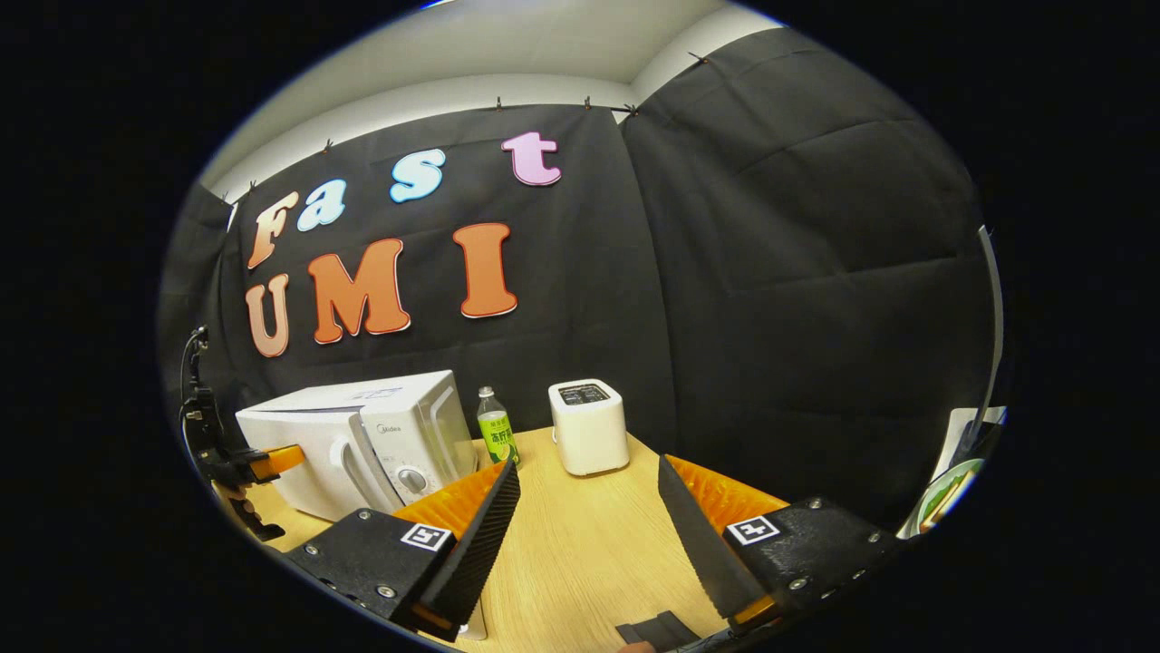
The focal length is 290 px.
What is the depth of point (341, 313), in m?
0.676
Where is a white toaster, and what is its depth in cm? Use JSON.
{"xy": [589, 426], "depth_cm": 47.5}
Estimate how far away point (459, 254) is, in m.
0.810
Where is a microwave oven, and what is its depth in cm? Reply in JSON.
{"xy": [362, 435], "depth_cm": 27.7}
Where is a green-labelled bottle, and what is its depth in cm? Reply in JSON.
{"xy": [496, 426], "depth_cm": 51.4}
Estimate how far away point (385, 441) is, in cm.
28.3
